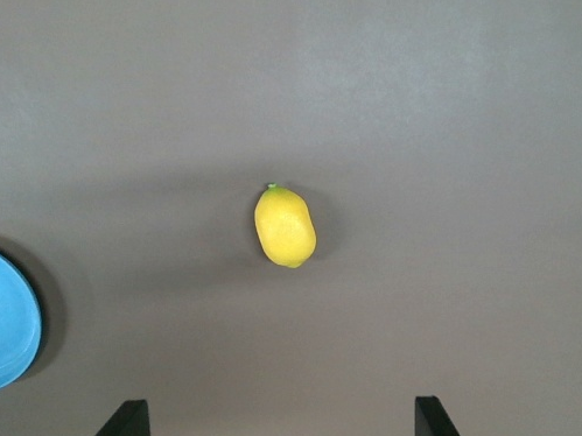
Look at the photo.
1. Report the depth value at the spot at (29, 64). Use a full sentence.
The distance between the camera and the spot at (29, 64) comes out to 49.7 cm.
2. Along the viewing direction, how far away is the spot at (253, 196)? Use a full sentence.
The depth of the spot at (253, 196) is 51.5 cm.
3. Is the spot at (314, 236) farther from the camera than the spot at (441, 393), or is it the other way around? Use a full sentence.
Out of the spot at (314, 236) and the spot at (441, 393), the one further from the camera is the spot at (441, 393).
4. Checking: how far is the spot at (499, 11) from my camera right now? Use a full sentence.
The image puts the spot at (499, 11) at a depth of 46.5 cm.
